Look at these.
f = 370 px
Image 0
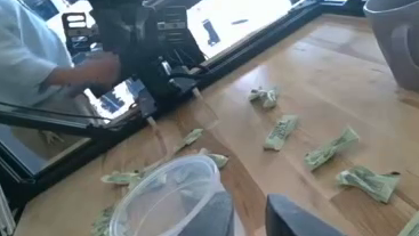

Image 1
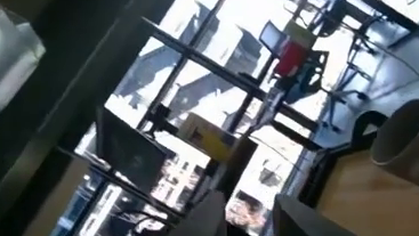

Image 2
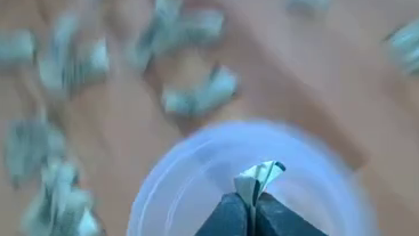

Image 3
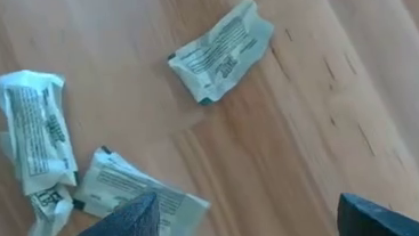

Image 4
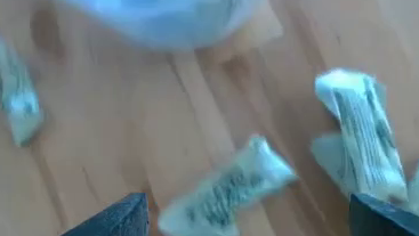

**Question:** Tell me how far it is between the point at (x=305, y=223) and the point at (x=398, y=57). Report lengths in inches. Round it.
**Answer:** approximately 3 in

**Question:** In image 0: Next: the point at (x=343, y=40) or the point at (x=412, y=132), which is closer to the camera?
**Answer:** the point at (x=412, y=132)

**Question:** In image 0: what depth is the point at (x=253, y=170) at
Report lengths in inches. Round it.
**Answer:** approximately 17 in

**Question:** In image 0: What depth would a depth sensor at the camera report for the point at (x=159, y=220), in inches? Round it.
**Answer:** approximately 14 in

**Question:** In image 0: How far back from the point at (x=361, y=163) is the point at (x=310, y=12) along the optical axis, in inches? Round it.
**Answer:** approximately 16 in

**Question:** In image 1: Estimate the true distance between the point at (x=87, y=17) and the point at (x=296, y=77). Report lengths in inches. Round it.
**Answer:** approximately 67 in

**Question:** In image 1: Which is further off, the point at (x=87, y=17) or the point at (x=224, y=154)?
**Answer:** the point at (x=87, y=17)

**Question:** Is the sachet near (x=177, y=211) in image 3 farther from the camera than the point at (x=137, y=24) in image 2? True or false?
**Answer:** false

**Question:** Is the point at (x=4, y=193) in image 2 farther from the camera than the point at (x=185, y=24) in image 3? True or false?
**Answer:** true

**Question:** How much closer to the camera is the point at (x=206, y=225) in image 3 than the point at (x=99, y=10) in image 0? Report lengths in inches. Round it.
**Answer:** 14 in

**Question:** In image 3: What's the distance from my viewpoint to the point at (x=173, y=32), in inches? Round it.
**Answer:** approximately 8 in

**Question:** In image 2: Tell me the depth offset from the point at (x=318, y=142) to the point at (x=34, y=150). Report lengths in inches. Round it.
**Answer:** approximately 3 in

